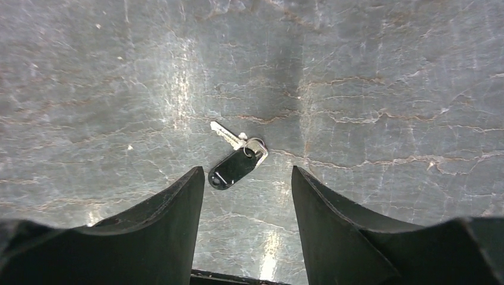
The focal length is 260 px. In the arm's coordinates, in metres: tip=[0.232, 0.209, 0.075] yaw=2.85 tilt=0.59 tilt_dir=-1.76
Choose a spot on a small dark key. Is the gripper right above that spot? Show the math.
Small dark key: pixel (236, 165)
Spot straight below the gripper: (253, 141)
Error right in the picture ≈ -0.014 m
Error up in the picture ≈ -0.021 m
Picture right, in the arm's axes = (cos(yaw), sin(yaw)) = (cos(2.85), sin(2.85)) = (-0.958, 0.287)
Picture up, in the arm's axes = (-sin(yaw), cos(yaw)) = (-0.287, -0.958)
Move = error right × picture right + error up × picture up = -0.014 × (-0.958, 0.287) + (-0.021) × (-0.287, -0.958) = (0.019, 0.016) m
Target = tip + move = (0.232, 0.209) + (0.019, 0.016) = (0.251, 0.225) m
Length of the move = √(0.019² + 0.016²) = 0.025 m
Lined up (within 0.02 m)? 0.025 ≥ 0.02, so no
